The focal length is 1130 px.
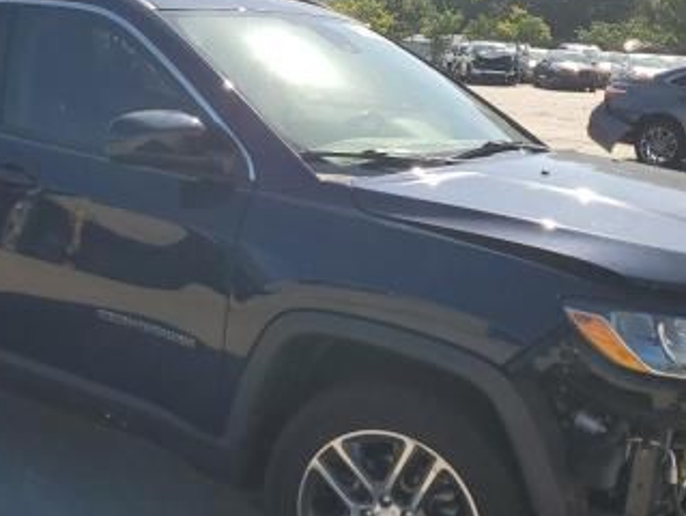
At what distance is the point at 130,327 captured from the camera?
3.45 metres

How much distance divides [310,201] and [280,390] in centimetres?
56

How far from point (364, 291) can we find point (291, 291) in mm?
232

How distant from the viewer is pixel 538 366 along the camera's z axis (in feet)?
9.04

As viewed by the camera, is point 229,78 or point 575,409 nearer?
point 575,409

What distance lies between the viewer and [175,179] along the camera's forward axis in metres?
3.35

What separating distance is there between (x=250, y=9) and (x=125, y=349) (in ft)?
4.30

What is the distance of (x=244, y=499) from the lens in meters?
4.07

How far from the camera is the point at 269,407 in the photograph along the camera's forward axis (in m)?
3.23

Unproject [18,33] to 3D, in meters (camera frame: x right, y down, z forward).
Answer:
(-1.13, -0.78, 3.90)

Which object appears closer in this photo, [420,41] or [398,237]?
[398,237]

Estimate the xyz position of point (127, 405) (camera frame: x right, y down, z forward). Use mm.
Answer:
(-677, 464, 3497)

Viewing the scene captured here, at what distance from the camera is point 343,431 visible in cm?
305

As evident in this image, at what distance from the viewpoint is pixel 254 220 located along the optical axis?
3178 millimetres

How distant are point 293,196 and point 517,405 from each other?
857mm

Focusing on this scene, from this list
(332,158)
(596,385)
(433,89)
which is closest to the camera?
(596,385)

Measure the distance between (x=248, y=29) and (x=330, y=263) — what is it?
1151 millimetres

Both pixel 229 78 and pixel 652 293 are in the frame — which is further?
pixel 229 78

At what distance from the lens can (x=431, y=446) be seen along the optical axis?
2.93 metres

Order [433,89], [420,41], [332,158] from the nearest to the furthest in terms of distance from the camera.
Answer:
[332,158], [433,89], [420,41]

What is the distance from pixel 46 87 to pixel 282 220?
3.80 feet

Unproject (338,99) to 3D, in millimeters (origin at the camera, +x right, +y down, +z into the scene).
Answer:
(-16, -515, 3711)

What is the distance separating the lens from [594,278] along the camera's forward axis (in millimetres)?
2743
